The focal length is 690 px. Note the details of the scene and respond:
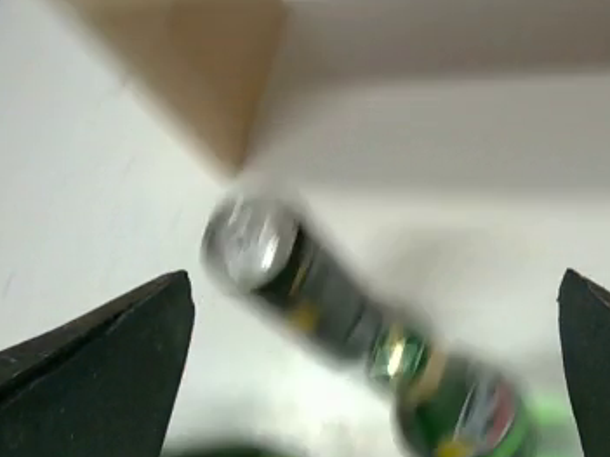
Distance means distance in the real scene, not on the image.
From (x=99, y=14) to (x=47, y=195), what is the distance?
29.4 cm

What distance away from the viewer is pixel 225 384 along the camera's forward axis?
503 mm

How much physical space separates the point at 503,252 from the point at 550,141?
0.094 metres

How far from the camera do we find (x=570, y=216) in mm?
450

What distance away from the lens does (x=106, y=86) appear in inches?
28.16

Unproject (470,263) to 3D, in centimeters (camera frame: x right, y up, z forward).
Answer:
(11.5, -2.4, 46.6)

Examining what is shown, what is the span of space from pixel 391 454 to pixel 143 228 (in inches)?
11.64

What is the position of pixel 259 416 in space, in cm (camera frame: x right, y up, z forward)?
(-3.0, -12.8, 48.0)

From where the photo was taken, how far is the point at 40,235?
2.138ft

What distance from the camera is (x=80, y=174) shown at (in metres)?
0.669

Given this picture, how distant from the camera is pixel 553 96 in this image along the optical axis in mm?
497

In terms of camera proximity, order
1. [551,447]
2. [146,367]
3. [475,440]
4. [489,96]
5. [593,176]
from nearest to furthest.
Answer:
[146,367]
[475,440]
[551,447]
[593,176]
[489,96]

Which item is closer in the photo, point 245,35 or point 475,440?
point 475,440

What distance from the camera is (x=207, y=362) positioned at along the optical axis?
51.8 cm

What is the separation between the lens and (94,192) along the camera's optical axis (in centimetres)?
65.1

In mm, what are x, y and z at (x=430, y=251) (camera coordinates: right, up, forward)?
(90, -16, 482)

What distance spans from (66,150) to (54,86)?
0.324ft

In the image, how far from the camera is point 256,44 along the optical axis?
604 mm

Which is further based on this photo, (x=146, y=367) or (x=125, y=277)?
(x=125, y=277)

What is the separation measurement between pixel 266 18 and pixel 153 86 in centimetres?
17.0

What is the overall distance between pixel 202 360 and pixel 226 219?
0.579ft

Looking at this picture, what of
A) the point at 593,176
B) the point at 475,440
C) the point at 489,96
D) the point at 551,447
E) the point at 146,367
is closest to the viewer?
the point at 146,367
